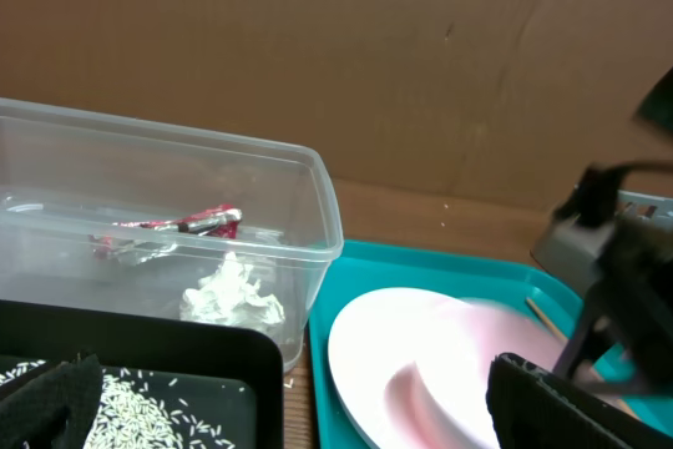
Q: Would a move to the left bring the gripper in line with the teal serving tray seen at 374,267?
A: No
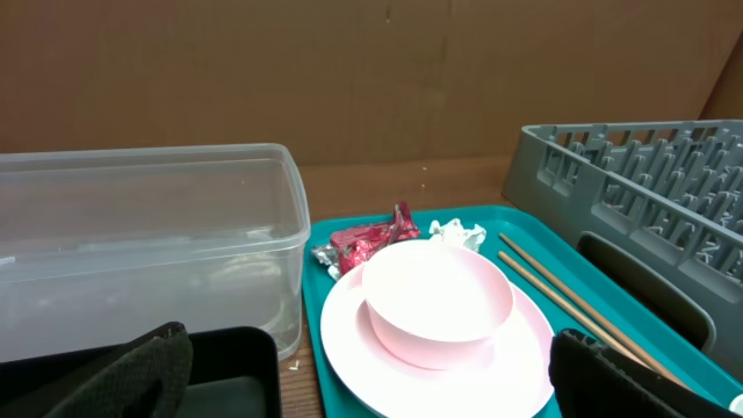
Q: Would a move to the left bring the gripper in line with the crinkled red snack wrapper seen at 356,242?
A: Yes
